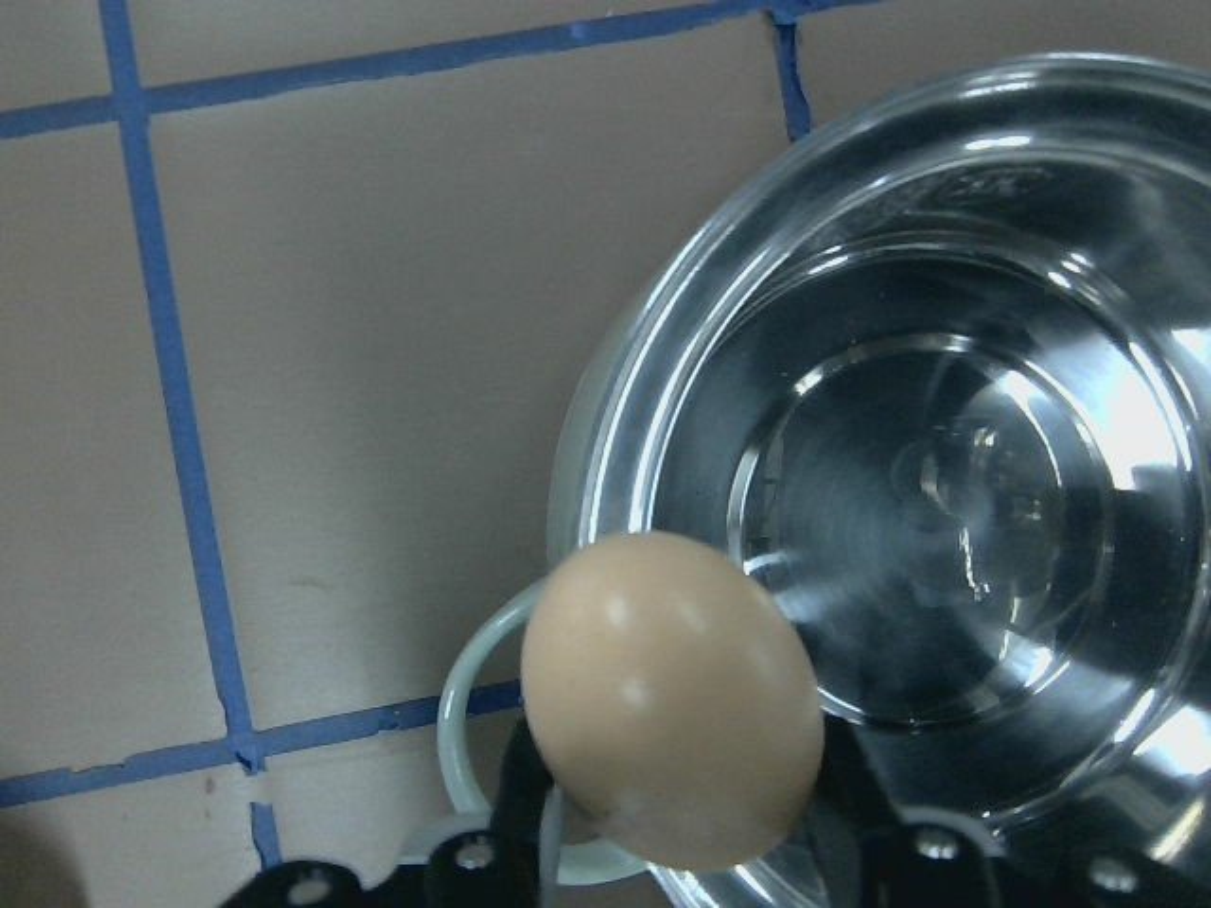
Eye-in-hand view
The egg less wide than 10cm? Return a boolean.
True
distance camera the egg
13.3cm
